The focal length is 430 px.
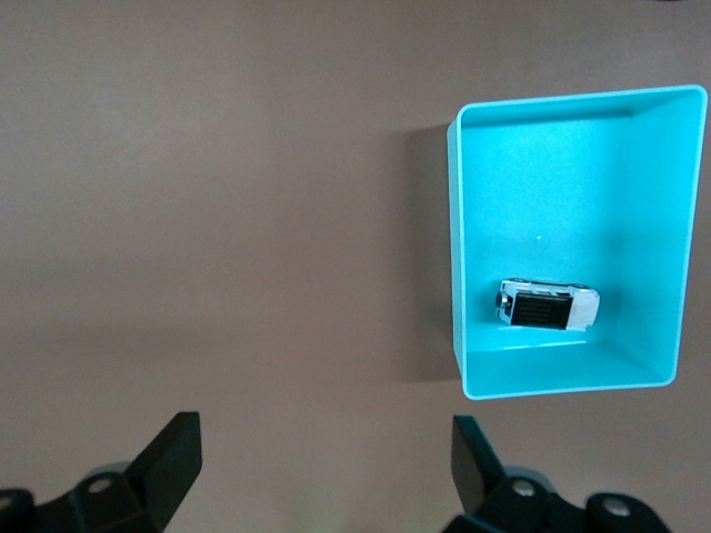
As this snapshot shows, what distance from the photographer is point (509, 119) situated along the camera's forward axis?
0.483 m

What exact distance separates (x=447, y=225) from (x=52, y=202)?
492 mm

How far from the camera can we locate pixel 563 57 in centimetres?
48.9

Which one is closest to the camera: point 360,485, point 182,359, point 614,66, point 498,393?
point 498,393

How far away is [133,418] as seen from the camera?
1.959 ft

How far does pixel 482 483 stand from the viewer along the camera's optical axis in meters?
0.113

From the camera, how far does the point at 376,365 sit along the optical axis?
57.6cm

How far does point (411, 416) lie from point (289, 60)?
1.577 feet

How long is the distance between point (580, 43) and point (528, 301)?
301mm

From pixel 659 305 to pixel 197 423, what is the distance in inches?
19.54

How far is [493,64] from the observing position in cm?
49.2

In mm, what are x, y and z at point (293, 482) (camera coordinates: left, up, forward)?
(93, -310, 618)

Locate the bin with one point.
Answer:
[453,244]

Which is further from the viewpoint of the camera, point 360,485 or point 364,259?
point 360,485

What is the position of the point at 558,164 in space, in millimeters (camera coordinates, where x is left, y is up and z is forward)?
(-238, 123, 509)

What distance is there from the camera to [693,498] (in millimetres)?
615

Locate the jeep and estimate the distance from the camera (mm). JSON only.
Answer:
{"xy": [547, 304], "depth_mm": 501}

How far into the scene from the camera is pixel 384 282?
55.1 cm

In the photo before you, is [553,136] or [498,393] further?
[553,136]
